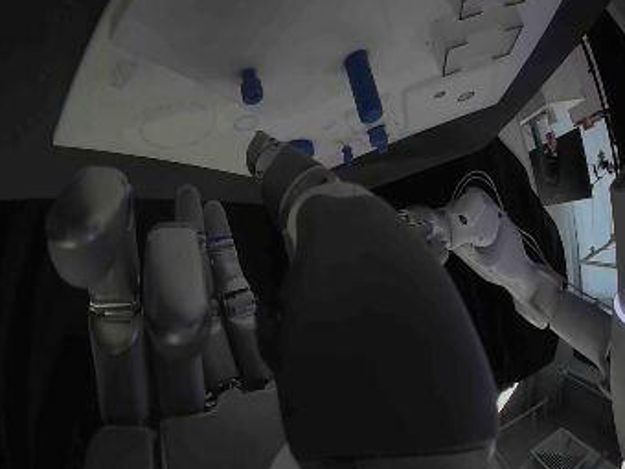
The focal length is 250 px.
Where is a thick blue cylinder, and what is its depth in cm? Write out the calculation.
Location: (357, 68)
Opposite edges: (354, 53), (373, 122)
Size in pixels = √((373 − 354)² + (122 − 53)²) = 72 px
True size ≈ 3.9 cm
Depth = focal length × true size / size in pixels = 250 × 3.9 / 72 = 13.5 cm
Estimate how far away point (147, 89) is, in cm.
13.3
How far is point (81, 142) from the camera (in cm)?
14.7
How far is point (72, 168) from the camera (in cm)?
16.7
